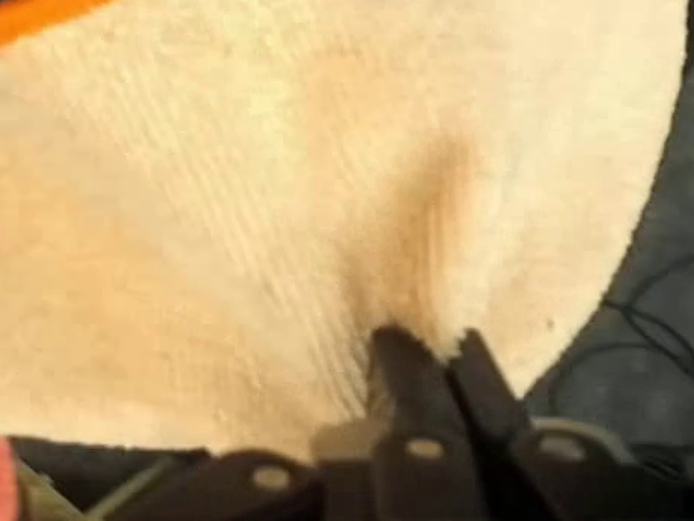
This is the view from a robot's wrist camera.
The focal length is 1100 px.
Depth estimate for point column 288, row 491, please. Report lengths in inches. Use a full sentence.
Looking through the camera, point column 288, row 491 is about 5 inches away.

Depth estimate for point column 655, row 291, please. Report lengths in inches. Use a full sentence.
Looking through the camera, point column 655, row 291 is about 62 inches away.

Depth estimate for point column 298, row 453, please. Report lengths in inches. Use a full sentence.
Looking through the camera, point column 298, row 453 is about 7 inches away.

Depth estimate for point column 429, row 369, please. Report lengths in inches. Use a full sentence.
Looking through the camera, point column 429, row 369 is about 6 inches away.

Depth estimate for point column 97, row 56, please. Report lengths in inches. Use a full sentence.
Looking through the camera, point column 97, row 56 is about 6 inches away.

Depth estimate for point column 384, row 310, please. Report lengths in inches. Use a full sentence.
Looking through the camera, point column 384, row 310 is about 7 inches away.

